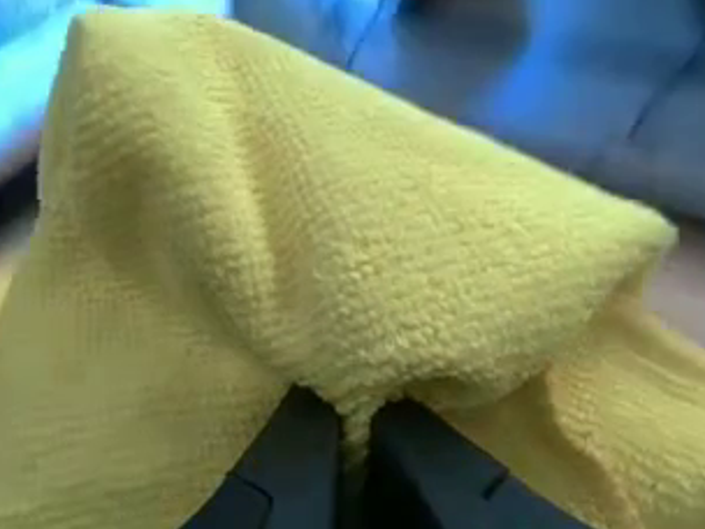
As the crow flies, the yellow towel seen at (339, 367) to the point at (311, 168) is 31 mm.
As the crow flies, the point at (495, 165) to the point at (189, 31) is 54 mm.
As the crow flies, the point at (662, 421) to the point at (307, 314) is 53 mm.
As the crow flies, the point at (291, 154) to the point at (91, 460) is 54 mm.
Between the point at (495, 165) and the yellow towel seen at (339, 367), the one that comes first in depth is the yellow towel seen at (339, 367).
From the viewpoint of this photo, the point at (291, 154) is 111 mm away.
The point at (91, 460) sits 108 mm from the camera.
